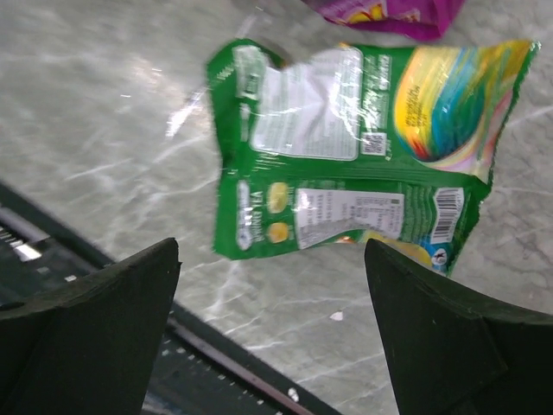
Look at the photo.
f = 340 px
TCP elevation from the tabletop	0.08 metres.
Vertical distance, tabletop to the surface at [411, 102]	0.03 metres.
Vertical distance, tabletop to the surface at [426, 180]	0.03 metres.
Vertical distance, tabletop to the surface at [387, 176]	0.03 metres.
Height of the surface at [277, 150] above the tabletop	0.03 metres.
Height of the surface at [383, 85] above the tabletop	0.03 metres.
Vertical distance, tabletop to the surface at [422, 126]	0.03 metres.
